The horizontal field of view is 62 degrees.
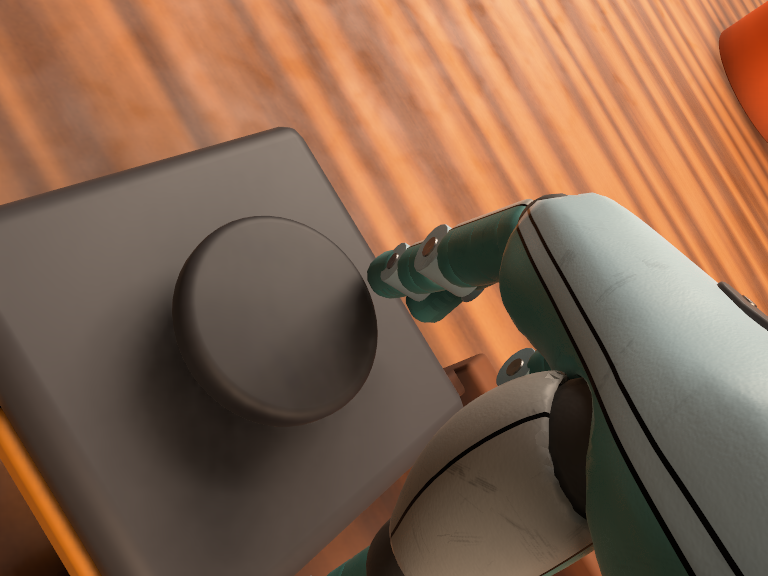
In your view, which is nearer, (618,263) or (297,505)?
(618,263)

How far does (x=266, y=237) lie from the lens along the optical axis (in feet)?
0.681

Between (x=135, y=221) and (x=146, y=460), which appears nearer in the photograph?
(x=146, y=460)

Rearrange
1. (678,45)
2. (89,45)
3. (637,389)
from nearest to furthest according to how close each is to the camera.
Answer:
(637,389), (89,45), (678,45)

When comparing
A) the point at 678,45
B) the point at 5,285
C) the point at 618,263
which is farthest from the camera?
the point at 678,45

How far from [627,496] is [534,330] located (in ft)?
0.144

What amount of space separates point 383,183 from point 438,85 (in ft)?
0.368

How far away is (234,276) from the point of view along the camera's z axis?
0.642 ft

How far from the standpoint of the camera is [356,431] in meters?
0.234

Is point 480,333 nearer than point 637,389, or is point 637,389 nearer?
point 637,389

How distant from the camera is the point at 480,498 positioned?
0.098 metres

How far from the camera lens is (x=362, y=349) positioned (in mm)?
214

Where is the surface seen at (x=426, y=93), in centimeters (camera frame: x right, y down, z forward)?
(2.9, -13.4, 44.0)

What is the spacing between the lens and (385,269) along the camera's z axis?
0.208 metres

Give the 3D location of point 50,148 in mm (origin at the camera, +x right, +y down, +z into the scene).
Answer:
(-143, -60, 273)

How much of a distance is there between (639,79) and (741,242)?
19.8 centimetres

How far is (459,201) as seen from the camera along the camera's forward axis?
16.48 inches

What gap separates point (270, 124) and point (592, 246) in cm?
26.8

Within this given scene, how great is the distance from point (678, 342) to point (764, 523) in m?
0.027

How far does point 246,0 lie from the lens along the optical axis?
1.221 ft

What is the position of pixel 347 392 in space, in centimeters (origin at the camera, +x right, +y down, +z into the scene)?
(-1.2, 3.3, 20.4)

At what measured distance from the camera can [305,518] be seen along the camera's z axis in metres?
0.211

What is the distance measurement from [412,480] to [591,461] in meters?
0.036
